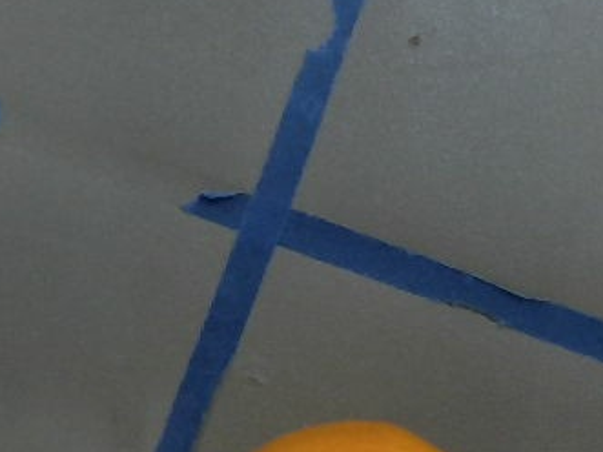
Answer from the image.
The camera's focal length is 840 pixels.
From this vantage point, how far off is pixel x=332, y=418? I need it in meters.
0.208 m.
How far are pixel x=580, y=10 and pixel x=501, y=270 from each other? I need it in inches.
2.8 in.
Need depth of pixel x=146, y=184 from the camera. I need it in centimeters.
21.0 cm.
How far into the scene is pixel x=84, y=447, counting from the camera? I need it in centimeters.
20.5 cm.
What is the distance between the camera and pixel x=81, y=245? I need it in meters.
0.208 m.
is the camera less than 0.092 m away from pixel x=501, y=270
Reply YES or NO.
NO.
